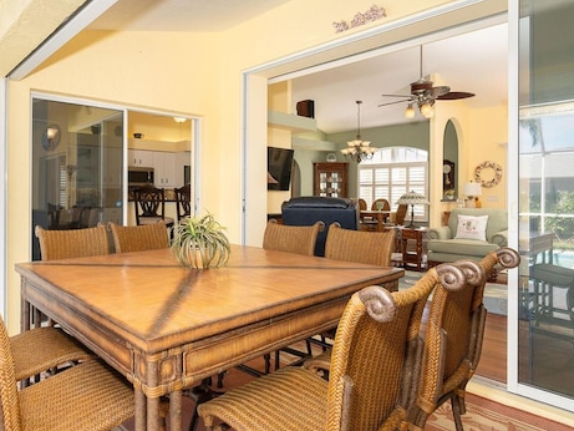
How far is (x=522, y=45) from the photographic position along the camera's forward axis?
2516 mm

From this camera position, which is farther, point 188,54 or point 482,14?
point 188,54

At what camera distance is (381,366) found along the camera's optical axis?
1106 millimetres

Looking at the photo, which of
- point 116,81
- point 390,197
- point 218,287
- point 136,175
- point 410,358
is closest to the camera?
point 410,358

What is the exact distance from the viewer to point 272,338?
1409 mm

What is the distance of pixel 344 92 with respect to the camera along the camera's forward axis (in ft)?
26.5

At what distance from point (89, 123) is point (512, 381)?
3.73 metres

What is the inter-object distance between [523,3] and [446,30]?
60cm

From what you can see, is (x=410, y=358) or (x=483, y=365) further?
(x=483, y=365)

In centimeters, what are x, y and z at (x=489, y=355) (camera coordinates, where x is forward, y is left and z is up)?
(319, -147, -103)

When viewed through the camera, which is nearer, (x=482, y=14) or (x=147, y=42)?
(x=482, y=14)

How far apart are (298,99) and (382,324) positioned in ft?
25.7

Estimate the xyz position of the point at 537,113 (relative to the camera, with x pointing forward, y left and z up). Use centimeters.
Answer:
(248, -140, 57)

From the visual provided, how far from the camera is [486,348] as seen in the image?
3351mm

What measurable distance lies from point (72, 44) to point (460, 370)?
3648 millimetres

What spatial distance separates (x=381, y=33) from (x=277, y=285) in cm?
226

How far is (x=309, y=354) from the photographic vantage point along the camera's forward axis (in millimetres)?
2593

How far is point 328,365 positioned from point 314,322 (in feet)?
0.54

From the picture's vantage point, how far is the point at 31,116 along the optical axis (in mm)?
3242

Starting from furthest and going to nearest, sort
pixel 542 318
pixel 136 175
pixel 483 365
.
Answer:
pixel 136 175 > pixel 483 365 > pixel 542 318

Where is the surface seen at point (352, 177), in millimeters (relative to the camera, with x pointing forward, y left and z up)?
(11953, -1827, 1070)

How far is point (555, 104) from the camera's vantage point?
95.2 inches

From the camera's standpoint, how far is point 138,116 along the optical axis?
6.59 meters
